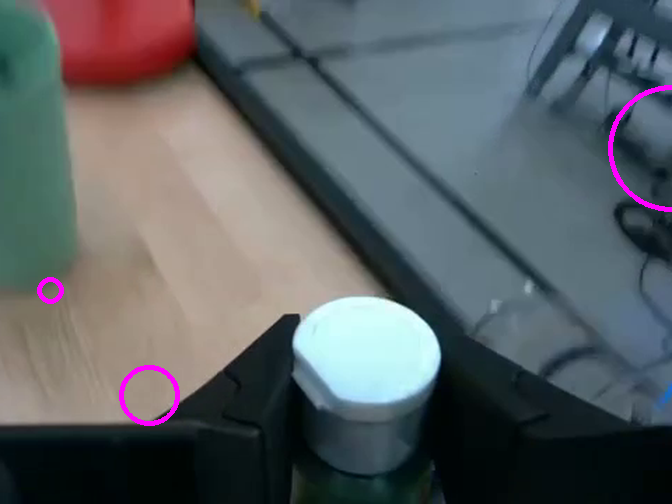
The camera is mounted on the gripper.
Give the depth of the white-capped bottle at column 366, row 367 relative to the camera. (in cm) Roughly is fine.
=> 8 cm.
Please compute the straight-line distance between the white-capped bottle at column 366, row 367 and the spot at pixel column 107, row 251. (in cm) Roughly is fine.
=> 23 cm.
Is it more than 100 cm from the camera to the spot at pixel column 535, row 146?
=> Yep.
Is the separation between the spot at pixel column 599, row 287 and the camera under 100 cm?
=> Nope.
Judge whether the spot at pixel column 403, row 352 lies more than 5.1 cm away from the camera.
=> Yep.
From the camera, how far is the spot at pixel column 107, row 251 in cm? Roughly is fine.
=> 26 cm.
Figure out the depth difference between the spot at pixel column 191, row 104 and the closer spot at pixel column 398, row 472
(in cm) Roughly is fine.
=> 28 cm.
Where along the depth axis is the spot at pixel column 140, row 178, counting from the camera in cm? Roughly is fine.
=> 30 cm.
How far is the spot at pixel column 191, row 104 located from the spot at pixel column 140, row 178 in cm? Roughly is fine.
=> 9 cm.
